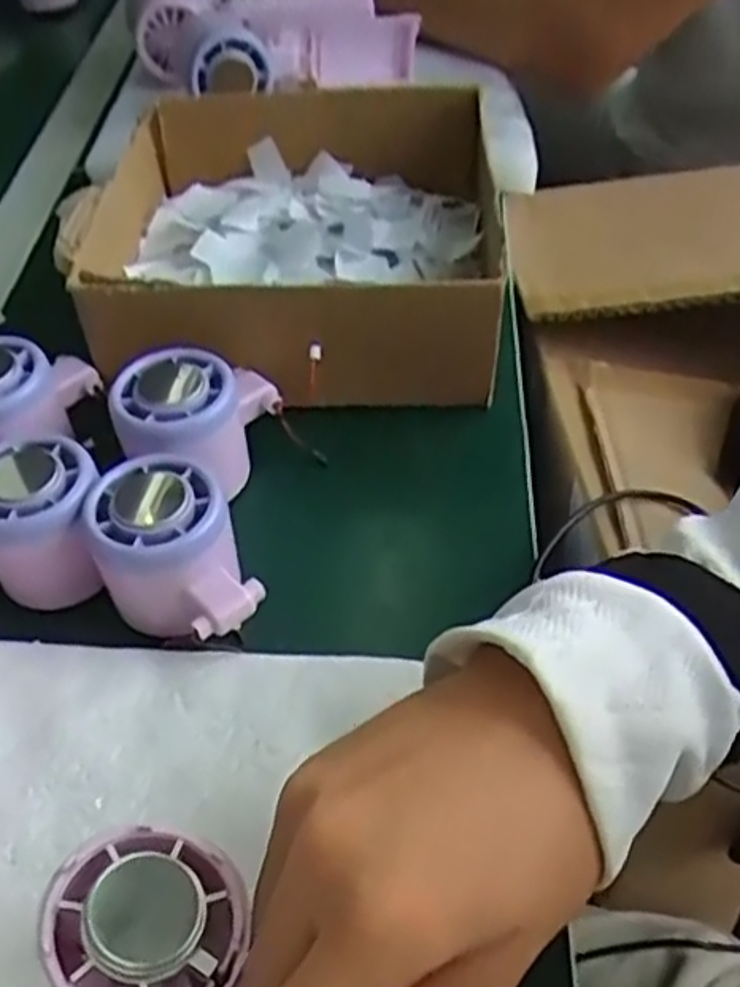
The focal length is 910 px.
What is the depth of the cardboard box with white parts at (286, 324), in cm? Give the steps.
Endpoints: (68, 272), (507, 272)
True size ≈ 23.4 cm
Size in the image = 507 − 68 = 439 px
Distance from the camera = focal length × true size ÷ size in the image = 910 × 23.4 ÷ 439 = 48.5 cm
